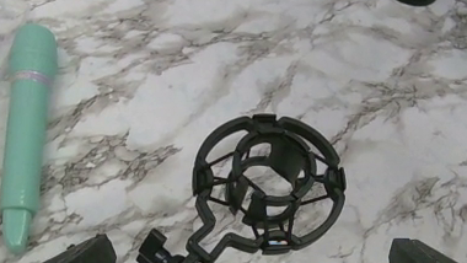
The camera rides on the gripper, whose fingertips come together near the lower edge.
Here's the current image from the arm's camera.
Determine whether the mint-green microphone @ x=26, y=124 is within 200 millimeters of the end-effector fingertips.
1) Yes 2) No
2
